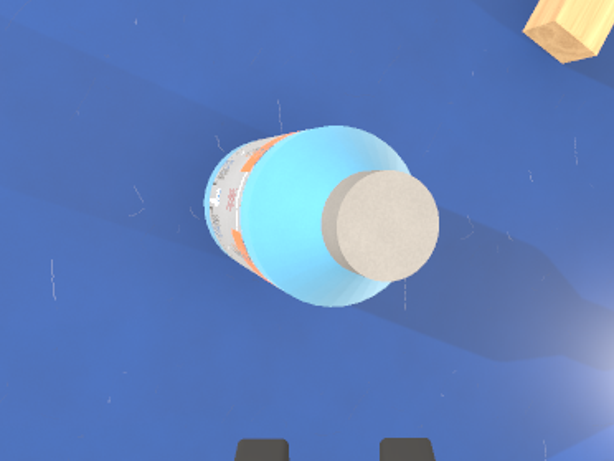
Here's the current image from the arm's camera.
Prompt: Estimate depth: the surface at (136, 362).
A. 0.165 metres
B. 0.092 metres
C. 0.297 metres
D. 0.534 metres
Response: C.

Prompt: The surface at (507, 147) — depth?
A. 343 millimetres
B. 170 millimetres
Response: A.

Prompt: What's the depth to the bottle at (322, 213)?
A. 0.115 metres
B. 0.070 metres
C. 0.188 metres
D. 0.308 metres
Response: C.

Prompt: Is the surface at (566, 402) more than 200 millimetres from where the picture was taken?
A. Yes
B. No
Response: A.

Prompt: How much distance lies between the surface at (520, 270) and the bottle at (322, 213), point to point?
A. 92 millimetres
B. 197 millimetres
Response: B.

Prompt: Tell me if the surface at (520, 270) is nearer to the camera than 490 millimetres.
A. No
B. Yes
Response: B.

